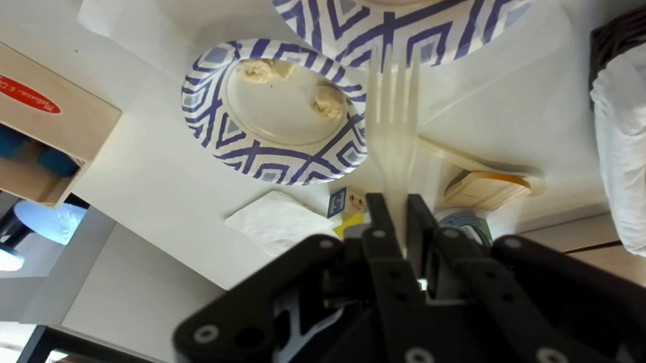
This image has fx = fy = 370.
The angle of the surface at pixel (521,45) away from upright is 90°.
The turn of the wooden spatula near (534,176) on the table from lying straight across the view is 14°.
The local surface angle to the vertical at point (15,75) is 1°.
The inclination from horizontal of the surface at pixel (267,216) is 2°.
